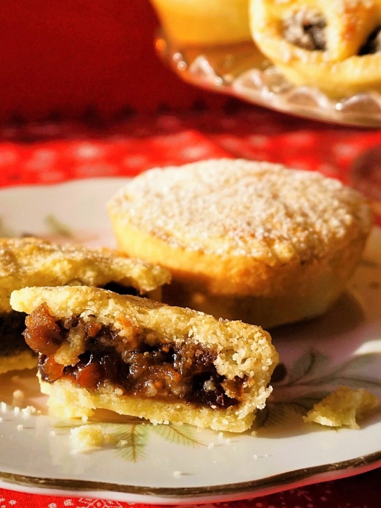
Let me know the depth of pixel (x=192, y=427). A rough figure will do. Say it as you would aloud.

Twenty centimetres.

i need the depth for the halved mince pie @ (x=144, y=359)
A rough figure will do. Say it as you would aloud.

Twenty centimetres.

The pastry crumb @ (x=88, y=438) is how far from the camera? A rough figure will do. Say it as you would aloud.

Nineteen centimetres.

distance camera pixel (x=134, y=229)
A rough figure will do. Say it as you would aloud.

Twenty-five centimetres.

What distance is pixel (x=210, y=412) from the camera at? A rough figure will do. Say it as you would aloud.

Twenty centimetres.

